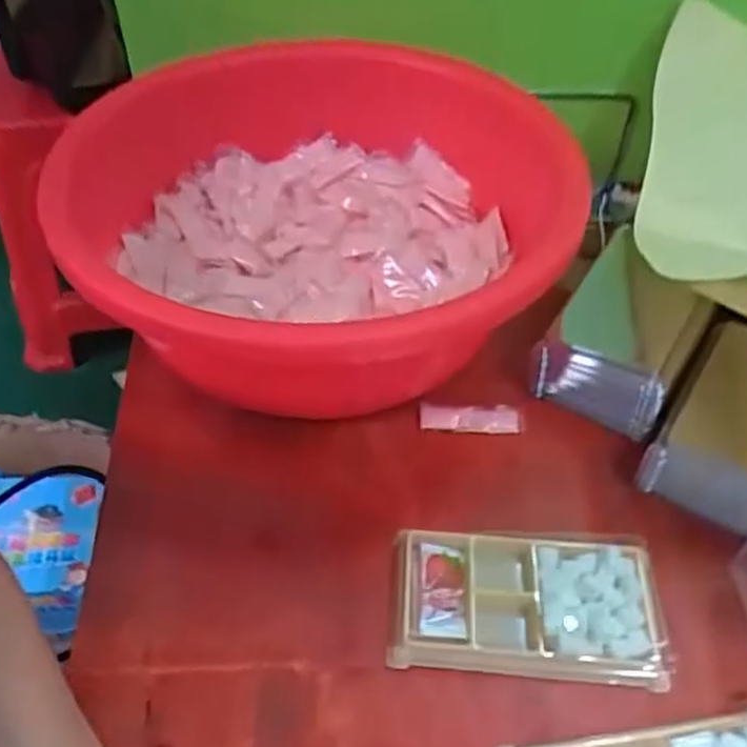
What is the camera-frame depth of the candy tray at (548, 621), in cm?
38.8
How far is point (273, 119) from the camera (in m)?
0.413
